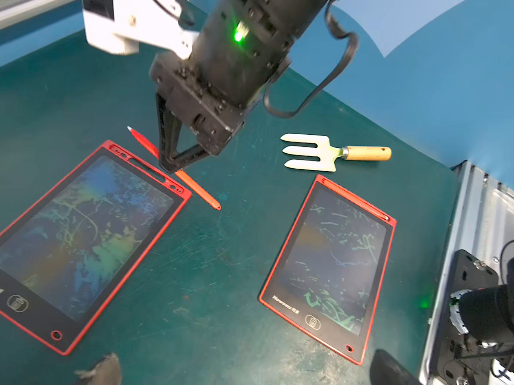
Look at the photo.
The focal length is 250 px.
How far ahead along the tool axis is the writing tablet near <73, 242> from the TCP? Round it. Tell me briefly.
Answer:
18 cm from the fingertips.
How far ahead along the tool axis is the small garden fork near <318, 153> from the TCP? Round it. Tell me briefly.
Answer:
36 cm from the fingertips.
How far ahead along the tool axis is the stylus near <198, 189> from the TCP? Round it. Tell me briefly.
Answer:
27 cm from the fingertips.
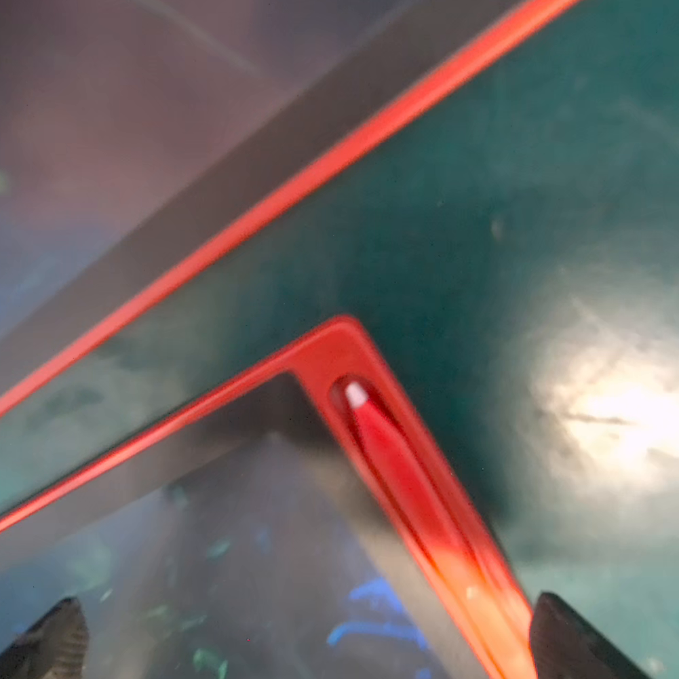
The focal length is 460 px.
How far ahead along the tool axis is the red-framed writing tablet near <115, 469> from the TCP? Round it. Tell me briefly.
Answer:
2 cm from the fingertips.
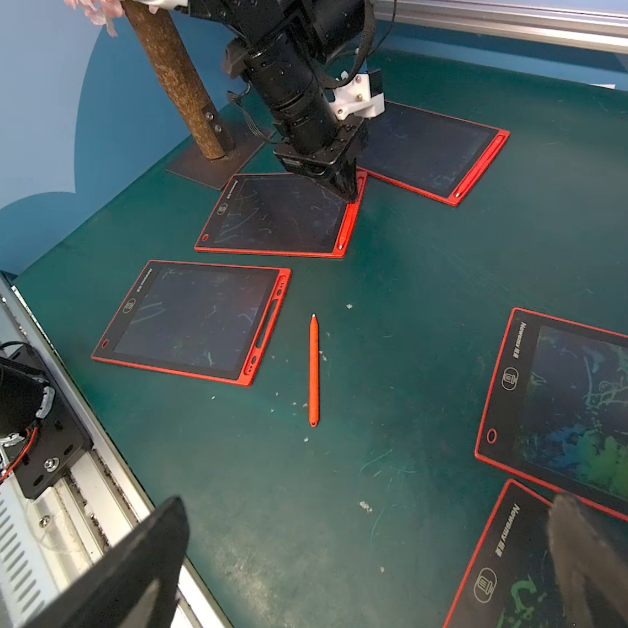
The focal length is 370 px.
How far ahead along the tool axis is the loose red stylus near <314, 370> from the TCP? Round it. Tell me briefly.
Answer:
26 cm from the fingertips.
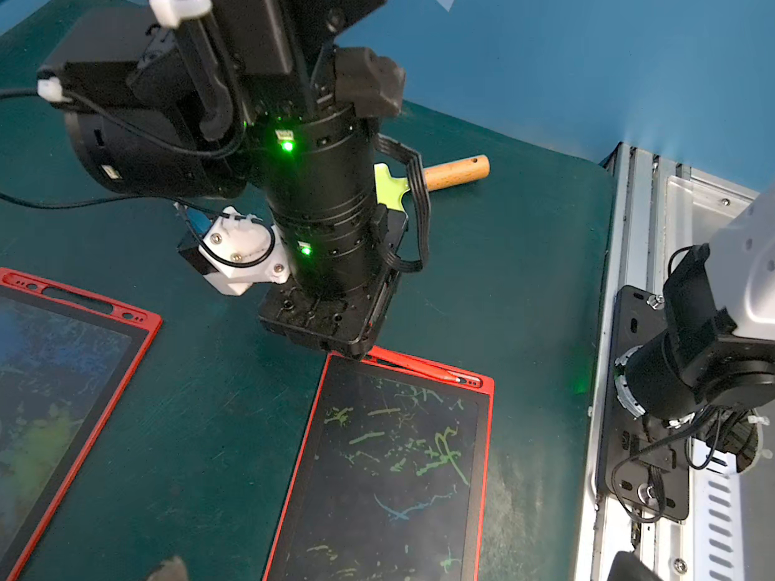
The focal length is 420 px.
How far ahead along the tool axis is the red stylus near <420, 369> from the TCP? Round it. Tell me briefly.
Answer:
24 cm from the fingertips.
